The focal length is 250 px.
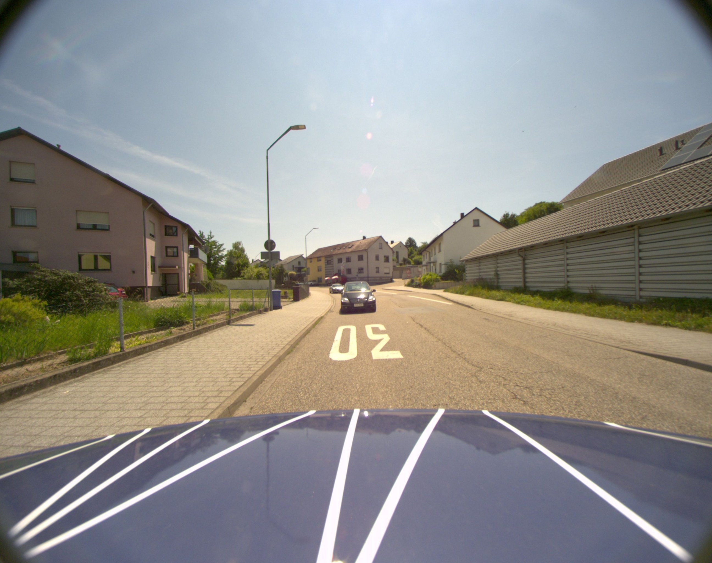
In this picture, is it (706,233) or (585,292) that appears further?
(585,292)

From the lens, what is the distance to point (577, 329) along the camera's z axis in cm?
707

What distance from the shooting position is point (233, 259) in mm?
47648

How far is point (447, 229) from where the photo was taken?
31.3 m

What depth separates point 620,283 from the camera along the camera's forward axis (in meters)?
8.59

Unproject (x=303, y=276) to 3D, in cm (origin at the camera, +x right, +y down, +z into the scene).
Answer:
(-1692, -236, 7787)

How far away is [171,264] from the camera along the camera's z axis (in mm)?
22791

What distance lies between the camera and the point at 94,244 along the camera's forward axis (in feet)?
57.0

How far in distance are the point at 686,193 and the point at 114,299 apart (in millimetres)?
18613

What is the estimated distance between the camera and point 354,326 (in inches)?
366

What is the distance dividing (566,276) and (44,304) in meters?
18.5

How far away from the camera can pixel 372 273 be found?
178 ft

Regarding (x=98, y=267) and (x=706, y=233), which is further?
(x=98, y=267)

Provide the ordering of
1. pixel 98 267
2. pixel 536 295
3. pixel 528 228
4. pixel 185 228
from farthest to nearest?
pixel 185 228, pixel 98 267, pixel 528 228, pixel 536 295

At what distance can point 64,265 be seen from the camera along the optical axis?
16782mm

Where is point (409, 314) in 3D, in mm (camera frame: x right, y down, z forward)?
(2404, 1404, 11480)

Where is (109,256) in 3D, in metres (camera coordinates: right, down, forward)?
(-20.82, -2.34, 21.02)

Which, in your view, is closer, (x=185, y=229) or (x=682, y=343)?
(x=682, y=343)

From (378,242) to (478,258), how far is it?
39021 millimetres

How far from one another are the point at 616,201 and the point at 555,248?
9.15 feet

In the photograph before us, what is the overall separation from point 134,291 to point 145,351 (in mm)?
17599

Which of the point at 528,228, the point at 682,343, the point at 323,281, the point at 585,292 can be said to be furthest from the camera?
the point at 323,281

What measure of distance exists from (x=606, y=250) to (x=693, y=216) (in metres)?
2.85
